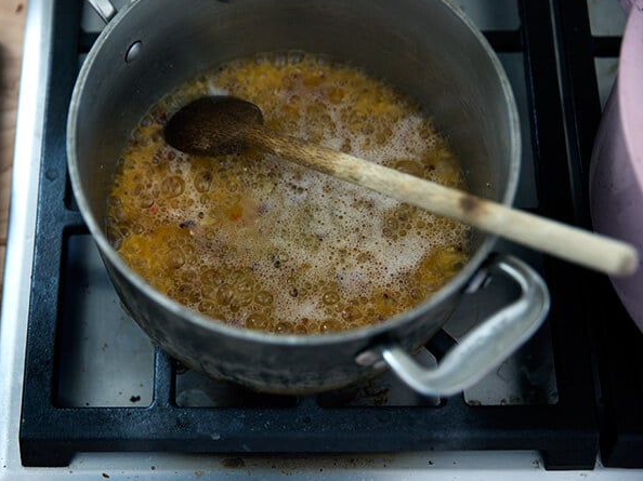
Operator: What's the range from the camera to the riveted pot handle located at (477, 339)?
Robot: 676 mm
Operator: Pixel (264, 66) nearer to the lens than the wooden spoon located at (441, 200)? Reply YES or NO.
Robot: NO
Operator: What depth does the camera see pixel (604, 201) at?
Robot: 790 mm
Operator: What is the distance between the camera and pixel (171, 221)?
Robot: 843 mm
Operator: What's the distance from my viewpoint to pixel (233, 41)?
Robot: 877 mm
